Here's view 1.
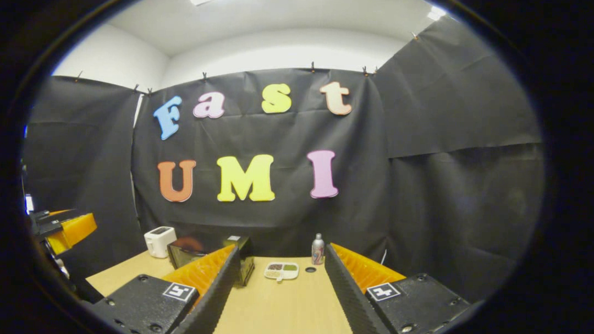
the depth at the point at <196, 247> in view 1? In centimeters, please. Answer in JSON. {"value_cm": 59.5}
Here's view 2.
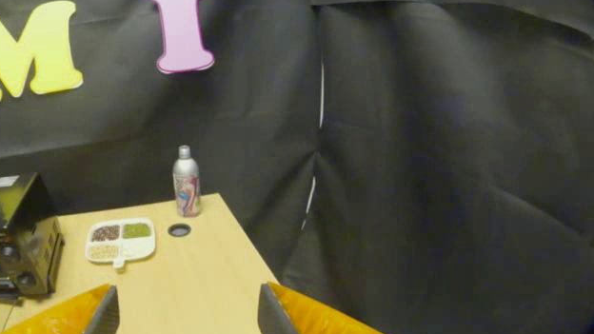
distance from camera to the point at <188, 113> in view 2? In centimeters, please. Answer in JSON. {"value_cm": 85.8}
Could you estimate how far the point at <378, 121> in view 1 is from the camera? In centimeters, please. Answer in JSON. {"value_cm": 116.4}
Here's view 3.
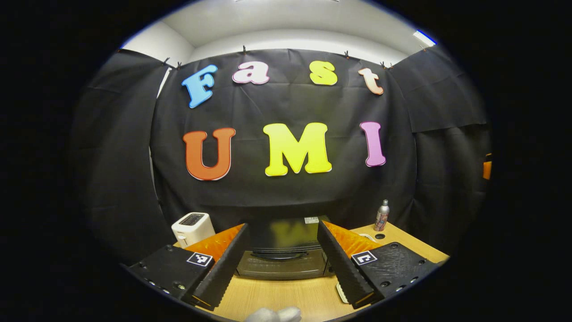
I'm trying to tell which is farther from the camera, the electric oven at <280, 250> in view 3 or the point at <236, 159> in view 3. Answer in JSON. {"value": "point at <236, 159> in view 3"}
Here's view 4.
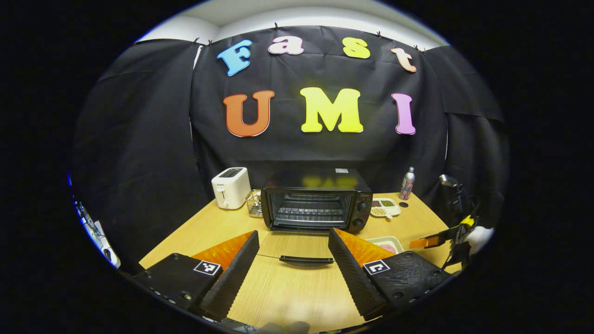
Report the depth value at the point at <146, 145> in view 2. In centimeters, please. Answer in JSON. {"value_cm": 81.1}
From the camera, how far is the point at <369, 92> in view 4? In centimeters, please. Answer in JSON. {"value_cm": 64.4}
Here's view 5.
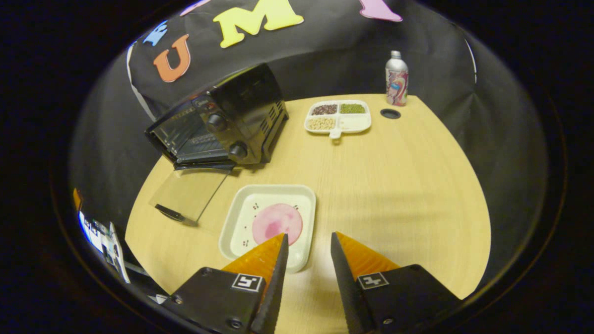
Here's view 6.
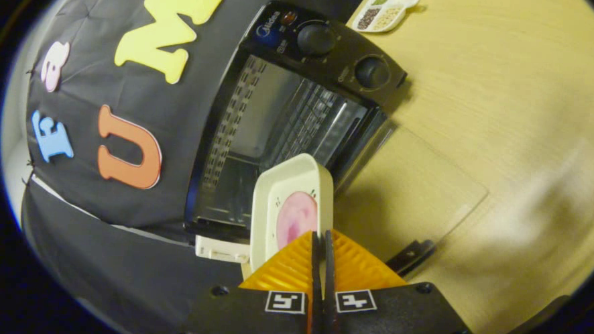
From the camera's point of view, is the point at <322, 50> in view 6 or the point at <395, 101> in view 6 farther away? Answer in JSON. {"value": "point at <395, 101> in view 6"}
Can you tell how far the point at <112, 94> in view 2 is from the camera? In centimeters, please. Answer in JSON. {"value_cm": 71.2}
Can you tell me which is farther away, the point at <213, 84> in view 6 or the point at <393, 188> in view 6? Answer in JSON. {"value": "point at <213, 84> in view 6"}
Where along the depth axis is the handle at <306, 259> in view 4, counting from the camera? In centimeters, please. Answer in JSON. {"value_cm": 32.5}
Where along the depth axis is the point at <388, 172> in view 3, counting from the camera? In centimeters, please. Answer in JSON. {"value_cm": 70.7}
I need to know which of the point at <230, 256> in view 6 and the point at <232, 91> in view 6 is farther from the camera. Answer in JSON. {"value": "point at <230, 256> in view 6"}
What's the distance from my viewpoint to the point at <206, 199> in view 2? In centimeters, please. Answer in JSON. {"value_cm": 82.2}
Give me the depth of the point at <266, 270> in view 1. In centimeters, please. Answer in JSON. {"value_cm": 68.8}
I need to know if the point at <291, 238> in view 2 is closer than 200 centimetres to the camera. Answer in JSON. {"value": true}
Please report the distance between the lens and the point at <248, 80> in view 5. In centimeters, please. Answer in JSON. {"value_cm": 26.8}
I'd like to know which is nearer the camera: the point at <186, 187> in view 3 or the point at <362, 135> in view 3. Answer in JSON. {"value": "point at <186, 187> in view 3"}
